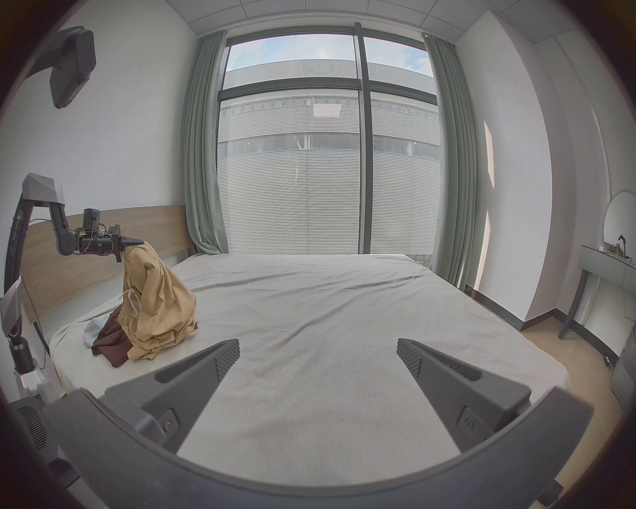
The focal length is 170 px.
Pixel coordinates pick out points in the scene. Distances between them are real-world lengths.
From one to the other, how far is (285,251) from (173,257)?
1.042 metres

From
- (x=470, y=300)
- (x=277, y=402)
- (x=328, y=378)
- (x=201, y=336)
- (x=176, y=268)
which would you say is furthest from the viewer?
(x=176, y=268)

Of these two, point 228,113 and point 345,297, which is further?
point 228,113

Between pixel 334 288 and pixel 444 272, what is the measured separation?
1.286 meters

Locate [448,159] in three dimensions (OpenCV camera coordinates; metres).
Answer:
(1.176, -0.861, 1.187)

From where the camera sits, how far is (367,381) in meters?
0.339

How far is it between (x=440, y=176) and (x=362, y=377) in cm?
172.3

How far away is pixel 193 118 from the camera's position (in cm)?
106.5

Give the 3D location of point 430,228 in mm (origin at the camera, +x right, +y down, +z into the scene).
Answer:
(1071, -249, 1445)

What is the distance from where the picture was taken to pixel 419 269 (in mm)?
1094

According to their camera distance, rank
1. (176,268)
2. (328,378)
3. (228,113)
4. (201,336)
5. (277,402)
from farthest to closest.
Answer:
(228,113)
(176,268)
(201,336)
(328,378)
(277,402)

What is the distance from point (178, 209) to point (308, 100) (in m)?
1.549

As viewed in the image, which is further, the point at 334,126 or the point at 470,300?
the point at 334,126

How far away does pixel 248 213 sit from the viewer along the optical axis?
153.4 centimetres

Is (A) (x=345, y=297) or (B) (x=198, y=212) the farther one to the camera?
(B) (x=198, y=212)

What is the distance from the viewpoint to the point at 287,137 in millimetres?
1377

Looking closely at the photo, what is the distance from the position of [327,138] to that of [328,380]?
1.708 m

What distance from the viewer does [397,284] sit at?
0.873 m

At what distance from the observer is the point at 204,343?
44.5 centimetres

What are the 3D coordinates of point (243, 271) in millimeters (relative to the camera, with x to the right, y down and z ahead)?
(-483, 107, 1058)

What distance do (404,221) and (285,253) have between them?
1150 mm

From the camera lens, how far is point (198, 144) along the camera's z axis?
1155 millimetres

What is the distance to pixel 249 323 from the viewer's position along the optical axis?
559 millimetres
